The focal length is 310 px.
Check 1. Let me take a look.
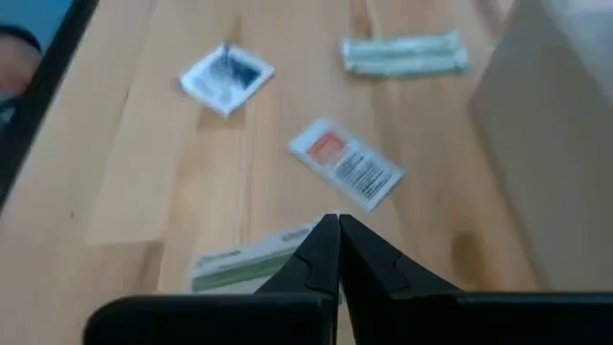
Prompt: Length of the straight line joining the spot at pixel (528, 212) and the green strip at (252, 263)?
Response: 14.1 cm

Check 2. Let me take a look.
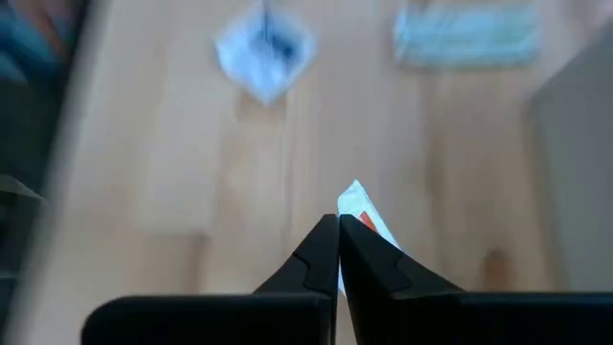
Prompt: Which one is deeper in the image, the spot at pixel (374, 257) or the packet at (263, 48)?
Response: the packet at (263, 48)

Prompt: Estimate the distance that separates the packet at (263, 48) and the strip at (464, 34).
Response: 13.1 cm

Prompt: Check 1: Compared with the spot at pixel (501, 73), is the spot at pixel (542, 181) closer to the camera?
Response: yes

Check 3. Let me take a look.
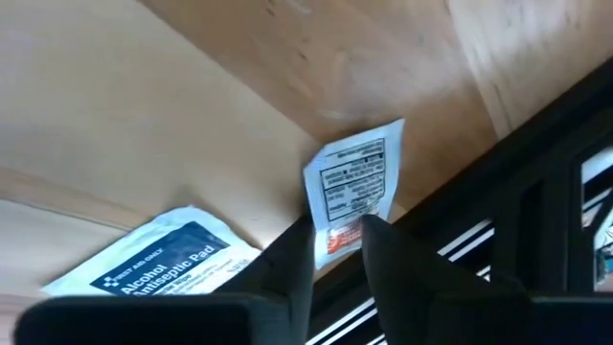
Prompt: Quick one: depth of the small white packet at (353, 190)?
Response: 10.3 cm

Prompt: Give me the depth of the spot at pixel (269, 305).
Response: 4.4 cm

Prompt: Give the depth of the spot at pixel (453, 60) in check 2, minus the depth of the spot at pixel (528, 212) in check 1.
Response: 4.3 cm

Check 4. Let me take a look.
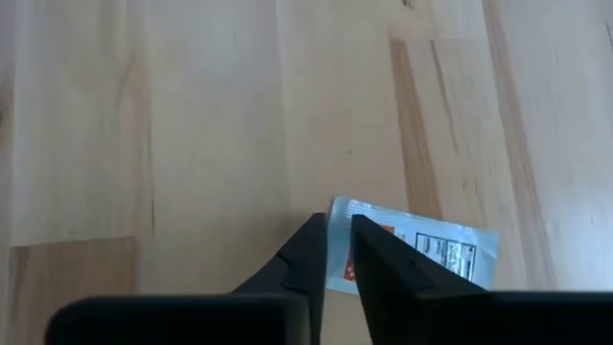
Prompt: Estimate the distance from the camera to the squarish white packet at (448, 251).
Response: 9.4 cm

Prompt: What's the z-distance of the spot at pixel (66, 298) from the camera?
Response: 8.0 cm

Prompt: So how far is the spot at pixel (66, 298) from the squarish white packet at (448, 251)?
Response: 10.7 cm

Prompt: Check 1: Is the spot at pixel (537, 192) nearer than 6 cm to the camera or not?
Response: no

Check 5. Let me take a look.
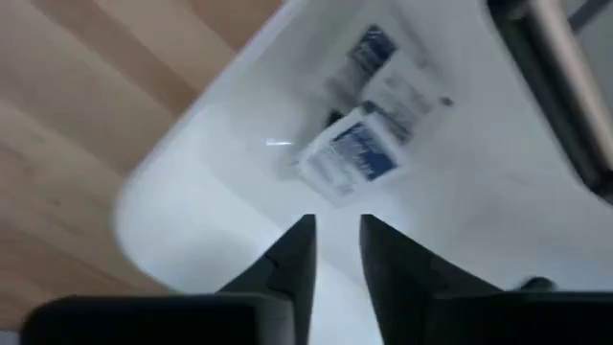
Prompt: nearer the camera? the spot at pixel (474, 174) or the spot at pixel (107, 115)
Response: the spot at pixel (107, 115)

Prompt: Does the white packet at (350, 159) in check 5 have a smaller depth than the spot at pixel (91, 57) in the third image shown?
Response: no

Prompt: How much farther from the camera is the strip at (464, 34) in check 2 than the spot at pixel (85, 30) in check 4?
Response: 11.6 cm

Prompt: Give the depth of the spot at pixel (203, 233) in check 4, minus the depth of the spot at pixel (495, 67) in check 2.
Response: -10.8 cm

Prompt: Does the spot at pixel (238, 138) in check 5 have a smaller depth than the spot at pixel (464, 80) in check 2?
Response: yes

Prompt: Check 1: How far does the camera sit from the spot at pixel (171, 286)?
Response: 15.3 cm

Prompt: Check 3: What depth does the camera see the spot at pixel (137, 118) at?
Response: 6.6 cm

